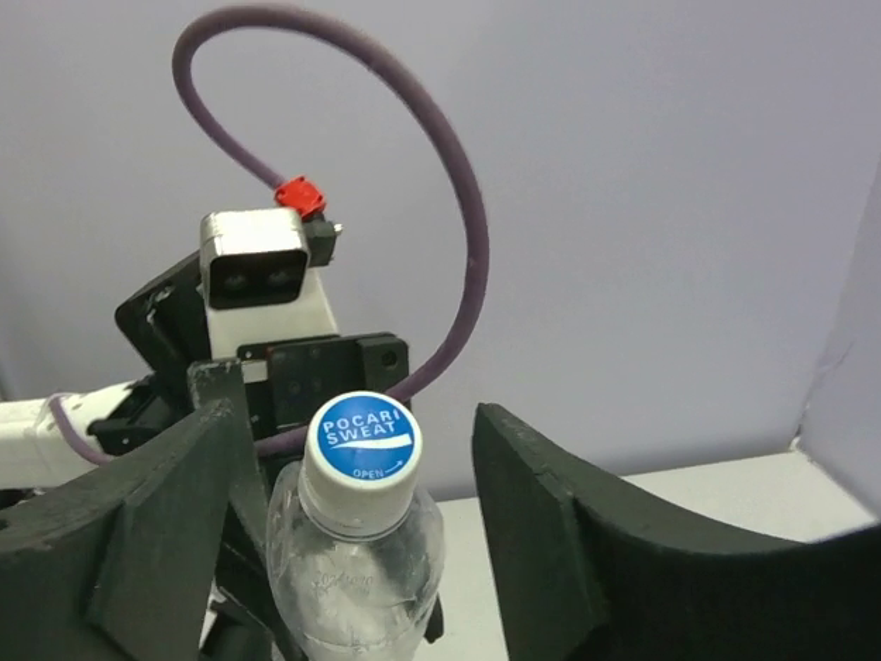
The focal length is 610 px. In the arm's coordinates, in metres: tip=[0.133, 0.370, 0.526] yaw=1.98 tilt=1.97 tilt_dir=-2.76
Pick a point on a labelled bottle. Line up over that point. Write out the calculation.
Labelled bottle: pixel (354, 564)
Spot straight below the gripper: (356, 452)
Gap right in the image ≈ -0.004 m
Gap up in the image ≈ -0.002 m
Image right, in the arm's axes = (cos(yaw), sin(yaw)) = (cos(1.98), sin(1.98)) = (-0.398, 0.917)
Image up, in the arm's axes = (-sin(yaw), cos(yaw)) = (-0.917, -0.398)
Move = gap right × image right + gap up × image up = -0.004 × (-0.398, 0.917) + (-0.002) × (-0.917, -0.398) = (0.003, -0.003) m
Target = tip + move = (0.133, 0.370) + (0.003, -0.003) = (0.136, 0.367) m
Length of the move = √(0.003² + (-0.003)²) = 0.004 m
Lined up to begin with (within 0.02 m)? 0.004 < 0.02, so yes
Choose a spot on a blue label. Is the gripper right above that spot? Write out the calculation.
Blue label: pixel (367, 433)
Spot straight below the gripper: (356, 452)
Gap right in the image ≈ 0.003 m
Gap up in the image ≈ 0.002 m
Image right, in the arm's axes = (cos(yaw), sin(yaw)) = (cos(1.98), sin(1.98)) = (-0.398, 0.917)
Image up, in the arm's axes = (-sin(yaw), cos(yaw)) = (-0.917, -0.398)
Move = gap right × image right + gap up × image up = 0.003 × (-0.398, 0.917) + 0.002 × (-0.917, -0.398) = (-0.003, 0.002) m
Target = tip + move = (0.133, 0.370) + (-0.003, 0.002) = (0.130, 0.372) m
Length of the move = √((-0.003)² + 0.002²) = 0.004 m
Lined up (within 0.02 m)? 0.004 < 0.02, so yes
